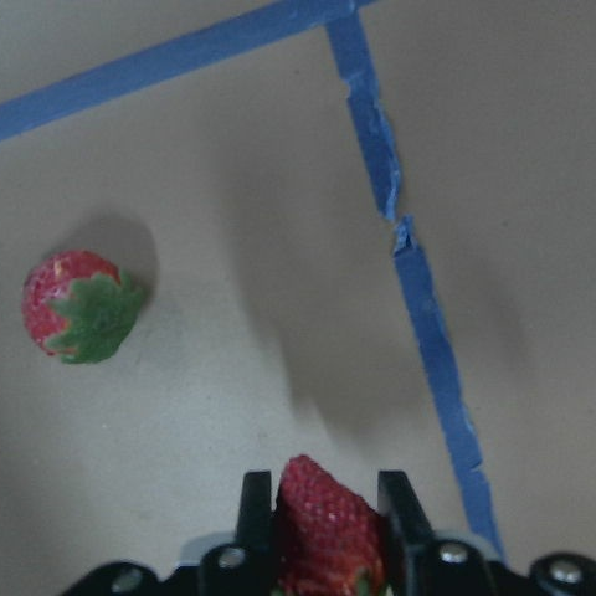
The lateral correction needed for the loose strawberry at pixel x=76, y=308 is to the left.
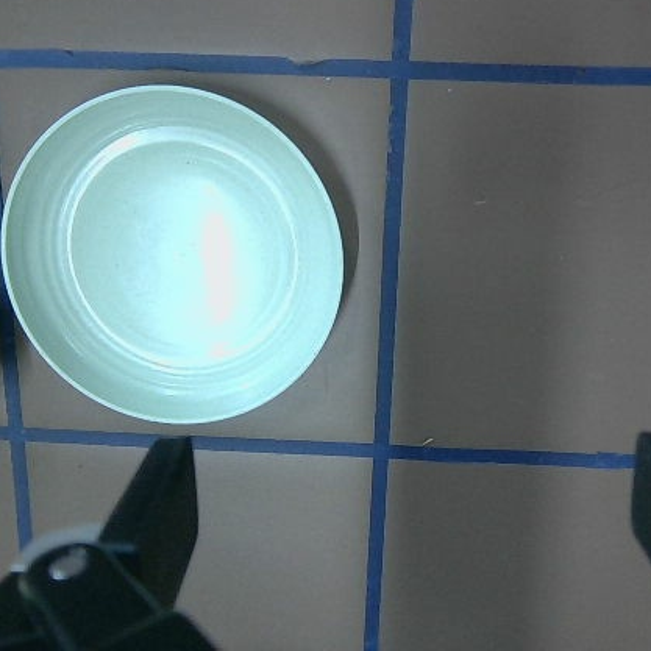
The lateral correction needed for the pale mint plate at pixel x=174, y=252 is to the left.
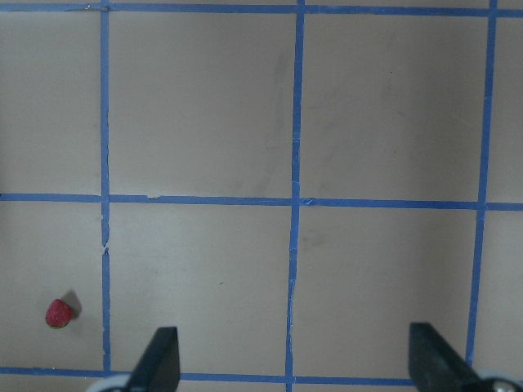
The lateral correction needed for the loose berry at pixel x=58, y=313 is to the left.
